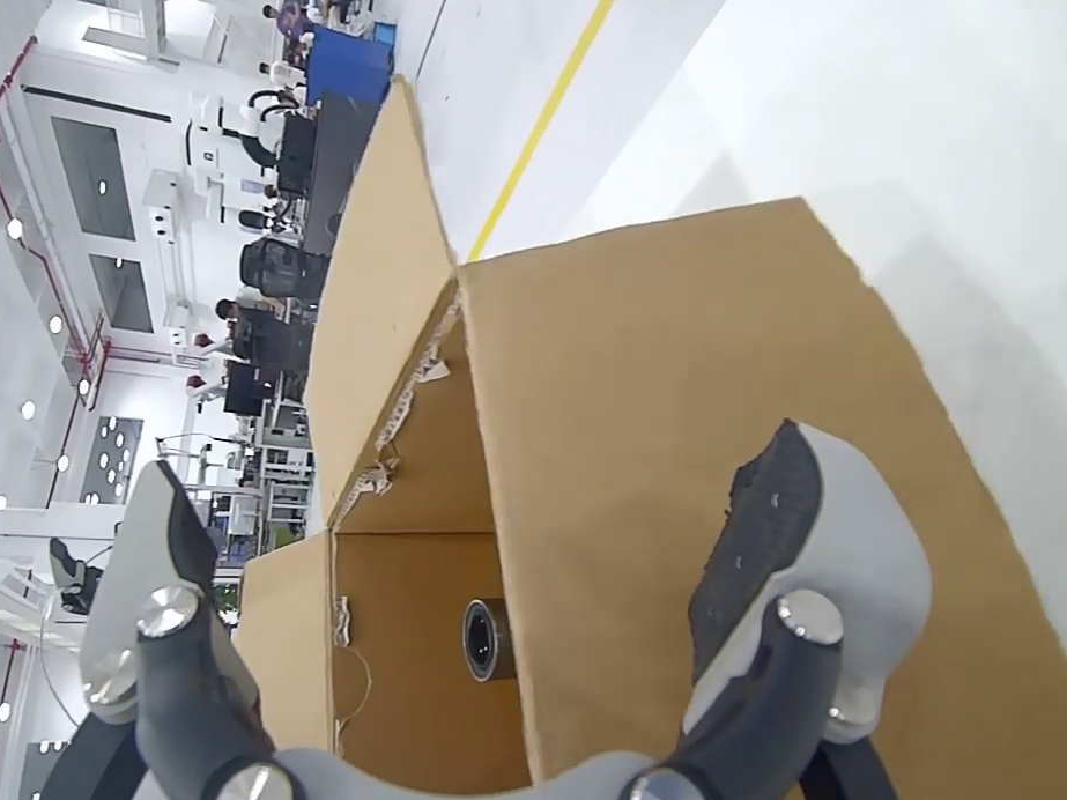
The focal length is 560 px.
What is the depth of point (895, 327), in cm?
19.6
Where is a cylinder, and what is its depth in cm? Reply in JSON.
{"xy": [484, 641], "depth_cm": 36.5}
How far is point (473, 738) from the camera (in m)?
0.40
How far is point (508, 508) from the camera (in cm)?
15.4
